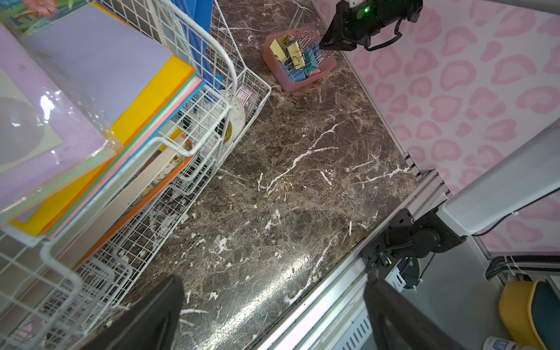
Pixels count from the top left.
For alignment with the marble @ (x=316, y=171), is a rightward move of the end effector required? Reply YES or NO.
YES
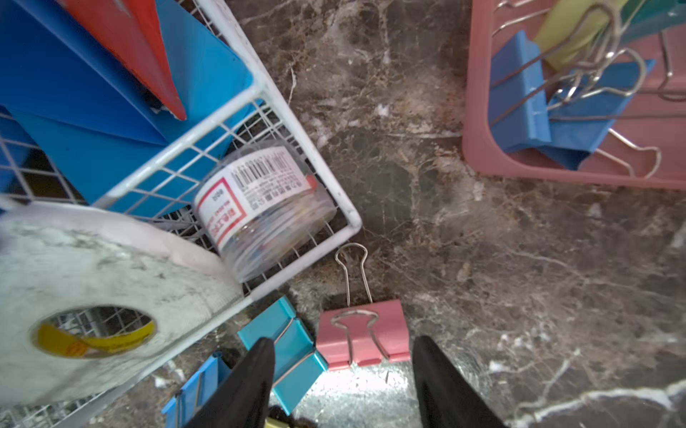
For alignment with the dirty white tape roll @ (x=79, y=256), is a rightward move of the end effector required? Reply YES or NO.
NO
